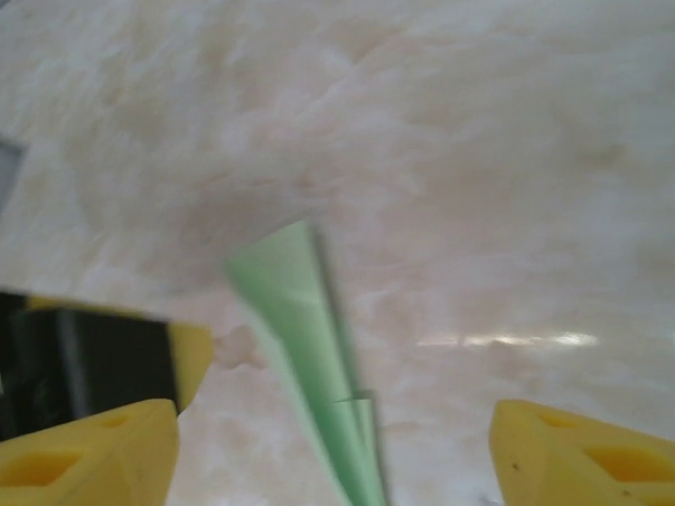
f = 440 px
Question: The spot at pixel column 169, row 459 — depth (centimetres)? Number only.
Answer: 9.0

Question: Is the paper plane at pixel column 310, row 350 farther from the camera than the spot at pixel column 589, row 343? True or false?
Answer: true

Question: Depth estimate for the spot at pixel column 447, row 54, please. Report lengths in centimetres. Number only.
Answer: 22.2

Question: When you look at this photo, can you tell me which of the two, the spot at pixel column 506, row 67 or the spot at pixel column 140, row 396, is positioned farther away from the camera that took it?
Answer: spot at pixel column 506, row 67

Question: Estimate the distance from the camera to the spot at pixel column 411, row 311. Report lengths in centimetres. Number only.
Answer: 21.2

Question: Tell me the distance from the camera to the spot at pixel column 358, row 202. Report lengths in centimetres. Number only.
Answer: 23.6

